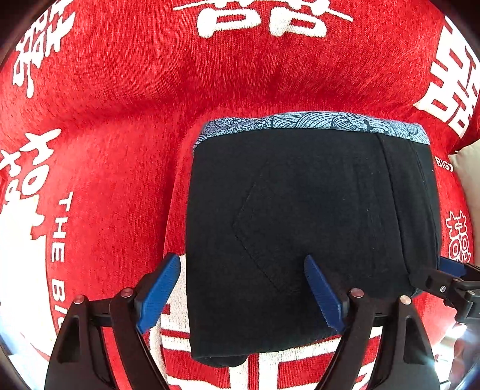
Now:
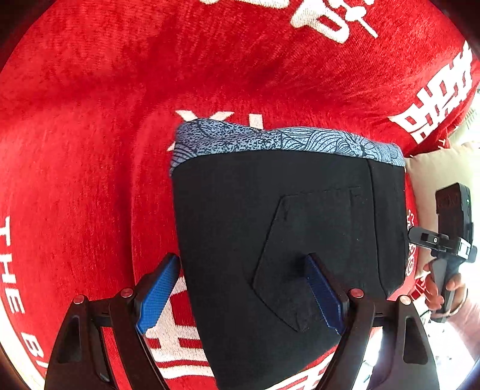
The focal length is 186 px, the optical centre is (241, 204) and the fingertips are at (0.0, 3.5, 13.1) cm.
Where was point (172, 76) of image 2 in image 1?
[202, 94]
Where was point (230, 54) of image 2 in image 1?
[239, 70]
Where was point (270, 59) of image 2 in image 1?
[272, 68]
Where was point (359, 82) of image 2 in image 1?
[360, 69]
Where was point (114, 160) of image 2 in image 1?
[163, 159]
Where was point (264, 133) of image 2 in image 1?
[258, 118]
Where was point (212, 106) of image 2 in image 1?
[239, 115]
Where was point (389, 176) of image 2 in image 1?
[408, 151]
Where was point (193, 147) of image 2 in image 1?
[206, 134]
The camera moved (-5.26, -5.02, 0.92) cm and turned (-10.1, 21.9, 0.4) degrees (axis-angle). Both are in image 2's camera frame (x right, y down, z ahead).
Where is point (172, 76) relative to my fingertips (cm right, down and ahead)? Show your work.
Same point in image 1: (202, 94)
Lens distortion: too large to triangulate
Depth ~ 13.6 cm
Right of the camera ~ -6.5 cm
Down from the camera ~ -12.1 cm
From the fingertips = (right, down, depth) - fingertips = (-6.5, -12.1, 13.6) - (0.0, 3.5, 13.1) = (-6.5, -15.6, 0.5) cm
Between the fingers? no
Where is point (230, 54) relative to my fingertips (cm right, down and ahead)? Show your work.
Same point in image 1: (239, 70)
Lens distortion: significant, but it mostly cancels in the depth
Without the rotation = (239, 70) rotated by (10.1, -21.9, -0.4) degrees = (155, -4)
Disparity in x = 155 - 230 = -75 px
Pixels from centre = 155 - 241 = -86 px
Depth = (focal length * move right - pixels from centre * move ahead) / disparity = (186 * (-5.26) - (-86) * 0.92) / (-75) = (-978.36 - (-79.12)) / (-75) = -899.24 / (-75) = 12.0 cm
Right of the camera ~ -1.0 cm
Down from the camera ~ -12.8 cm
From the fingertips = (right, down, depth) - fingertips = (-1.0, -12.8, 12.0) - (0.0, 3.5, 13.1) = (-1.0, -16.3, -1.1) cm
Between the fingers? no
